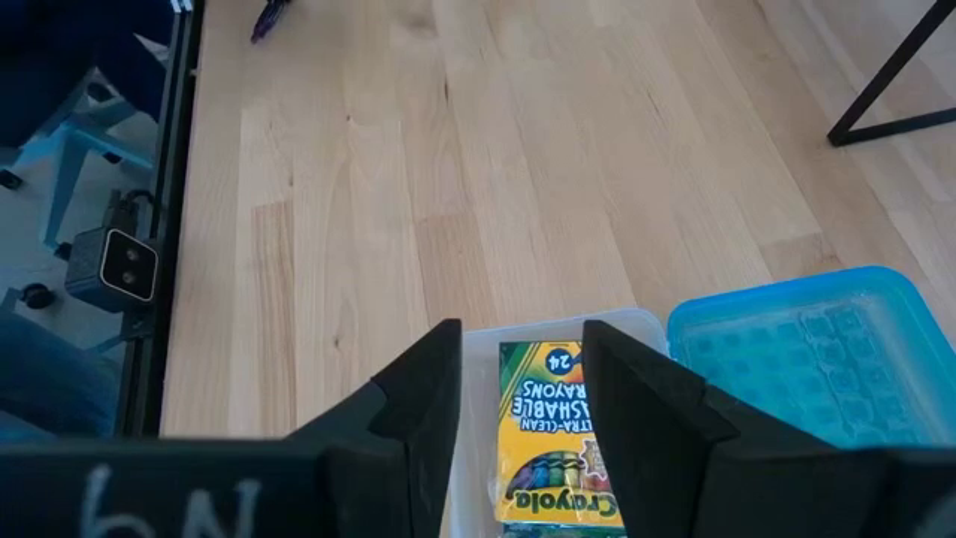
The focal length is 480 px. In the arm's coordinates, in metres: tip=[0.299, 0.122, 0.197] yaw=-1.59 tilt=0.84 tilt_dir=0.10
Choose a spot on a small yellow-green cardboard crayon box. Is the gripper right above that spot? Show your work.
Small yellow-green cardboard crayon box: pixel (551, 434)
Spot straight below the gripper: (534, 448)
Offset right in the picture ≈ 0.010 m
Offset up in the picture ≈ 0.007 m
Picture right, in the arm's axes = (cos(yaw), sin(yaw)) = (cos(-1.59), sin(-1.59)) = (-0.019, -1.000)
Picture up, in the arm's axes = (-sin(yaw), cos(yaw)) = (1.000, -0.019)
Move = offset right * picture right + offset up * picture up = 0.010 * (-0.019, -1.000) + 0.007 * (1.000, -0.019) = (0.007, -0.010) m
New position = tip + move = (0.299, 0.122) + (0.007, -0.010) = (0.306, 0.112) m
Length of the move = sqrt(0.007^2 + (-0.010)^2) = 0.012 m
Lined up (within 0.02 m)? 0.012 < 0.02, so yes
